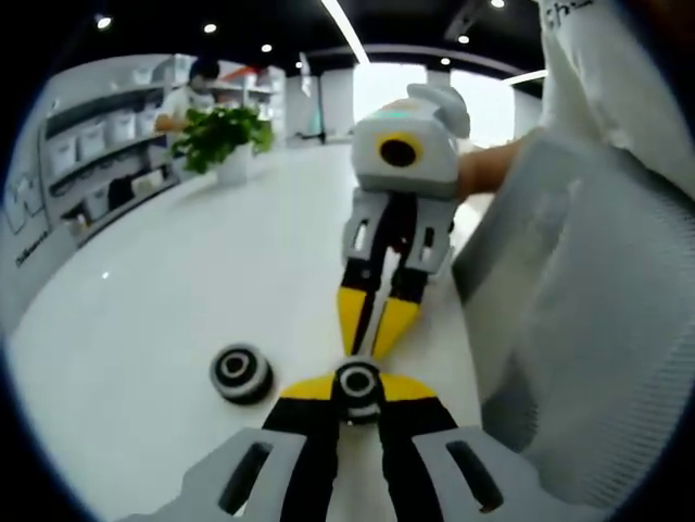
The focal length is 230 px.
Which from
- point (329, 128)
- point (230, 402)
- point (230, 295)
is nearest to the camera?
point (230, 402)

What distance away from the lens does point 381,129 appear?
0.392 ft

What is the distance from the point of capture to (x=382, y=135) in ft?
0.40

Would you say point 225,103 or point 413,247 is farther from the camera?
point 225,103

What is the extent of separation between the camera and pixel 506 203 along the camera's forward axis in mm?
193

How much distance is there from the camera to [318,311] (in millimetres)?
194

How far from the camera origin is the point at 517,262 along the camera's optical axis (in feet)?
0.57

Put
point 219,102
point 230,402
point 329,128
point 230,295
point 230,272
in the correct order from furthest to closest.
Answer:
point 329,128 → point 219,102 → point 230,272 → point 230,295 → point 230,402

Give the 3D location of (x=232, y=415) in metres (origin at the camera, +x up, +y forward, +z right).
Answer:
(-0.096, 0.111, -0.078)

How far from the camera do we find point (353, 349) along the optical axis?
0.14 m

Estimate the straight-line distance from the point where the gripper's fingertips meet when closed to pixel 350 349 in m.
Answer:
0.03

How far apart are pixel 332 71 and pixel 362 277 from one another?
5.63m

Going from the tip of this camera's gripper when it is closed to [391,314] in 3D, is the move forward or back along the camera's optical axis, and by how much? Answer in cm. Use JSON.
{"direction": "forward", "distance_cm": 2.4}

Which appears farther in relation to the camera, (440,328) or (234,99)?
(234,99)

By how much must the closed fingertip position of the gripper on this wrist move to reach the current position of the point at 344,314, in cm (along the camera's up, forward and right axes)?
(2.7, 3.4, -0.9)

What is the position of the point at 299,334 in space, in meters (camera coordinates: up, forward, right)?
(-0.053, 0.173, -0.042)

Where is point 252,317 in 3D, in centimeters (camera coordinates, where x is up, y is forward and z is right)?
(-4.5, 18.8, -8.9)

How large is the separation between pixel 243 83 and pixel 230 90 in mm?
239

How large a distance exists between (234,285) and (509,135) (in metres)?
5.83

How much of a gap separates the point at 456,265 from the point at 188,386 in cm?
29.1

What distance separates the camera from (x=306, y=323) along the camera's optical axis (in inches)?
7.20

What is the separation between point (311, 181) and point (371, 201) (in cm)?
48.3

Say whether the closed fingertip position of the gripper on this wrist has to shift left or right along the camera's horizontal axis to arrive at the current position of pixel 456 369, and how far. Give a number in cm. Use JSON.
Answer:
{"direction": "right", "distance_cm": 7.0}

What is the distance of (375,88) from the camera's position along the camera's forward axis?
3.85 meters

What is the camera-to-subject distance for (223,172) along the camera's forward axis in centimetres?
63.6

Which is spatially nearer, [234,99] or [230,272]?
[230,272]

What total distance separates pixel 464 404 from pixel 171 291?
312 millimetres
